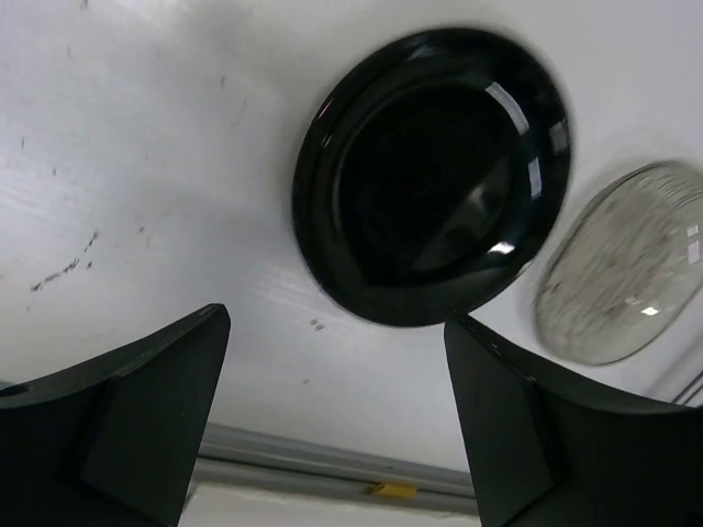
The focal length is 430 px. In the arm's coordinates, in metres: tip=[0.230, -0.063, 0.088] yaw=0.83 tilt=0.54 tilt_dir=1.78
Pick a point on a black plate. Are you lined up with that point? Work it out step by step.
Black plate: at (433, 167)
Spot straight below the gripper: (294, 247)
Offset right in the picture ≈ 0.071 m
Offset up in the picture ≈ 0.031 m
Picture right, in the arm's axes = (cos(yaw), sin(yaw)) = (cos(0.83), sin(0.83)) = (0.675, 0.738)
Picture up, in the arm's axes = (-sin(yaw), cos(yaw)) = (-0.738, 0.675)
Move = offset right · picture right + offset up · picture up = 0.071 · (0.675, 0.738) + 0.031 · (-0.738, 0.675) = (0.025, 0.073) m
Goal = tip + move = (0.230, -0.063) + (0.025, 0.073) = (0.255, 0.010) m
Distance to move = √(0.025² + 0.073²) = 0.077 m
Lined up (within 0.02 m)? 0.077 ≥ 0.02, so no
